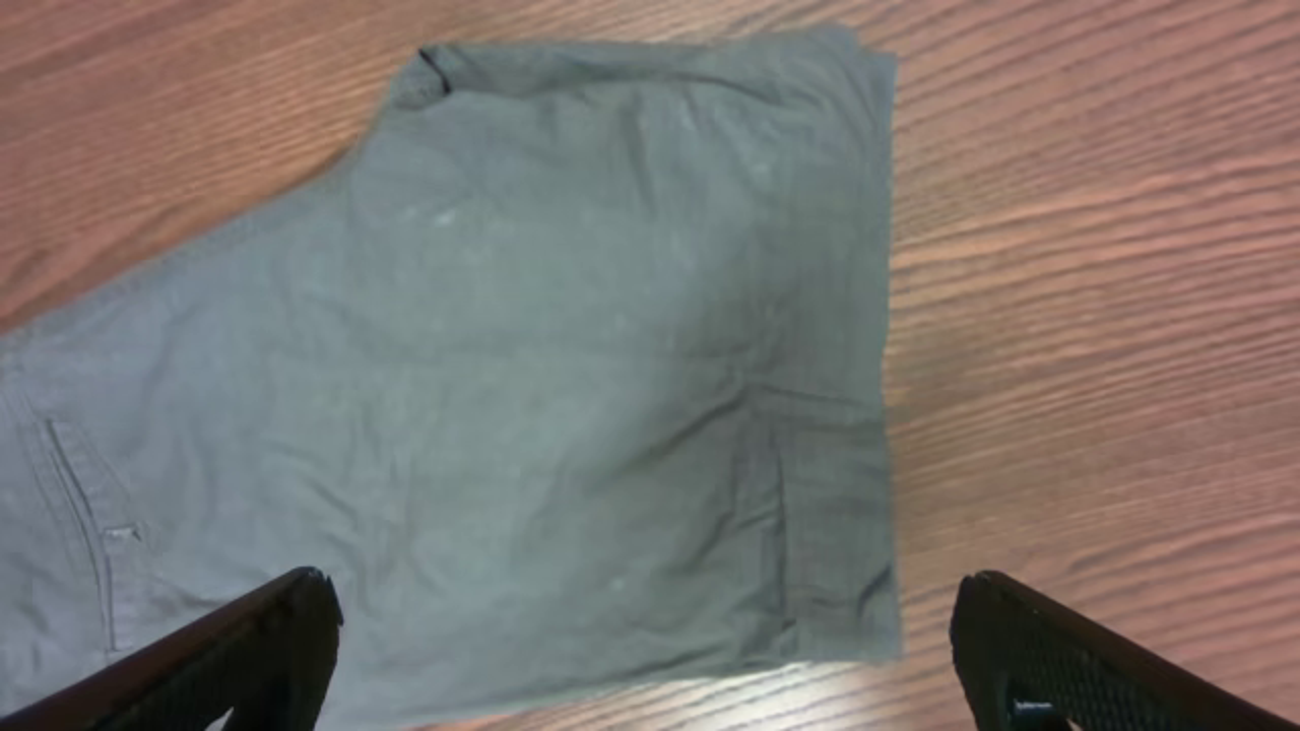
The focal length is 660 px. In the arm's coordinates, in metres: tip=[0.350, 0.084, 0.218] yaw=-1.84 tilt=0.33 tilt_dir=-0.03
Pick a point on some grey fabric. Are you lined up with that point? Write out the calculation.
Grey fabric: pixel (484, 384)
Where the gripper would land: (684, 382)
Offset right in the image ~ -0.101 m
Offset up in the image ~ -0.003 m
Image right, in the arm's axes = (cos(yaw), sin(yaw)) = (cos(-1.84), sin(-1.84)) = (-0.266, -0.964)
Image up, in the arm's axes = (-sin(yaw), cos(yaw)) = (0.964, -0.266)
Move = offset right * image right + offset up * image up = -0.101 * (-0.266, -0.964) + (-0.003) * (0.964, -0.266) = (0.024, 0.098) m
Target = tip + move = (0.350, 0.084) + (0.024, 0.098) = (0.374, 0.182) m
Length of the move = sqrt(0.024**2 + 0.098**2) = 0.101 m
Lined up (within 0.02 m)? 0.101 >= 0.02, so no
